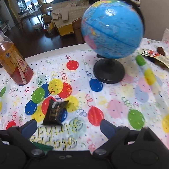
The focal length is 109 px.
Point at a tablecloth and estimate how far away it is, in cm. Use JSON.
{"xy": [122, 106], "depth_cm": 24.0}
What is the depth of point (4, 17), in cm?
282.7
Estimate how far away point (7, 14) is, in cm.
283.0
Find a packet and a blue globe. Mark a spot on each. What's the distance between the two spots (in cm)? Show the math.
Packet: pixel (55, 112), depth ≈ 23.8 cm
Blue globe: pixel (112, 32), depth ≈ 14.7 cm
Gap in the image plane ≈ 17.3 cm
Depth gap = 23.8 - 14.7 = 9.1 cm
Straight-line distance = sqrt(gap in the image plane^2 + depth gap^2) = sqrt(17.3^2 + 9.1^2) = 19.5 cm
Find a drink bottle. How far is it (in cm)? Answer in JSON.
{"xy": [11, 60], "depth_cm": 26.1}
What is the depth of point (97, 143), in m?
0.21
